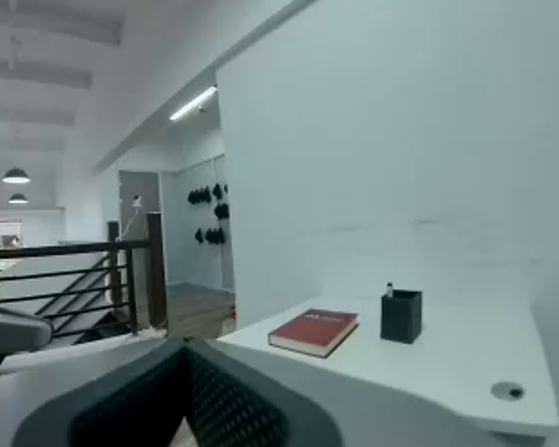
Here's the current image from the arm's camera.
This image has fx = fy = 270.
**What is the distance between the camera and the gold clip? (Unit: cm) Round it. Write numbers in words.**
Not visible

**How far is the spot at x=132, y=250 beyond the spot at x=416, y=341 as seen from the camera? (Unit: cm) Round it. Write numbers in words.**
One hundred forty-seven centimetres

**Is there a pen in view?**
Yes

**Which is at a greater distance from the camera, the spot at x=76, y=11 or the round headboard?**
Not in frame

